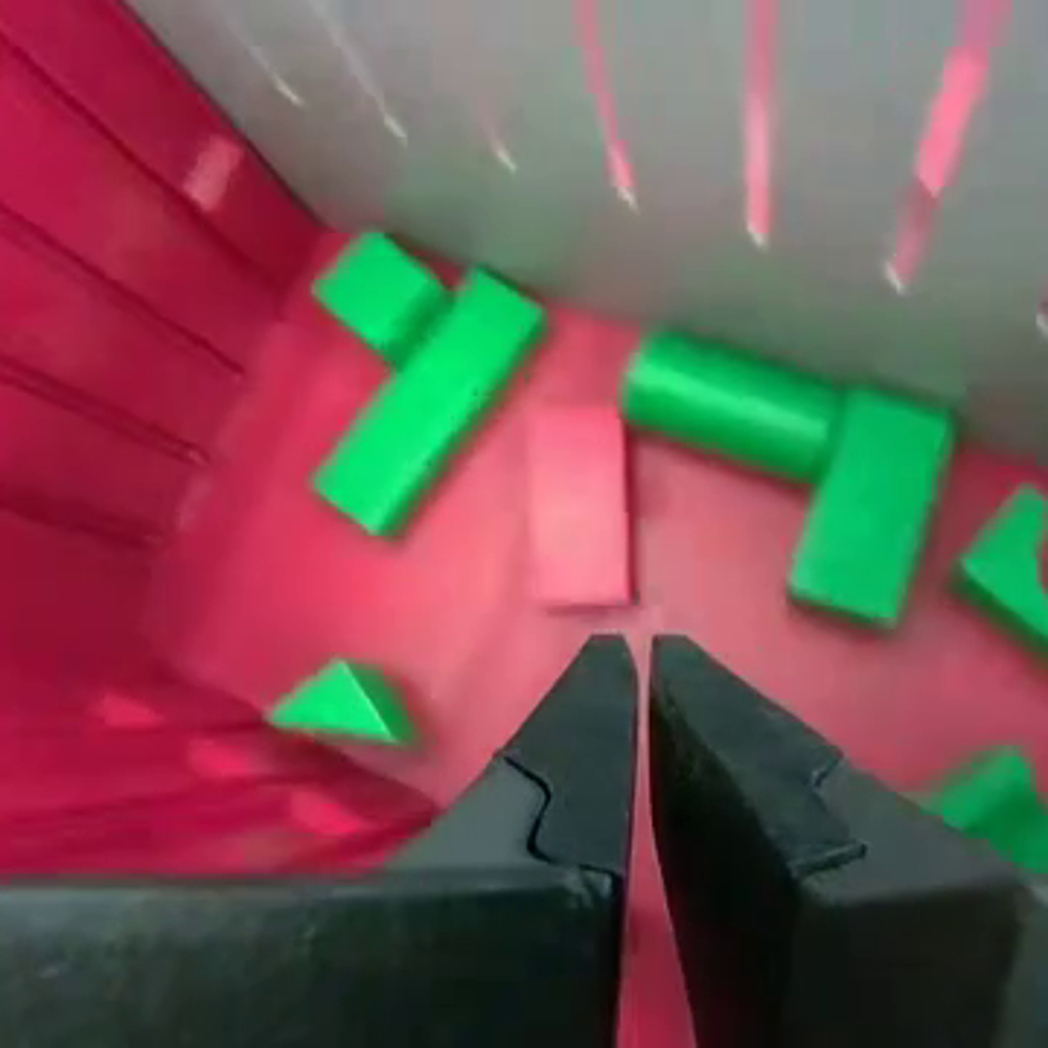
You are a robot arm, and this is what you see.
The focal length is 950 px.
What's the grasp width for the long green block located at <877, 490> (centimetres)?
Approximately 3.1 centimetres.
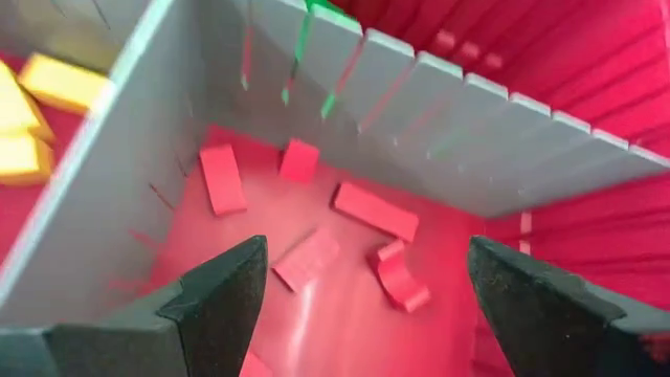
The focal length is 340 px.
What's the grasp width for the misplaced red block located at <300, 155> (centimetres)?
Approximately 3.2 centimetres.
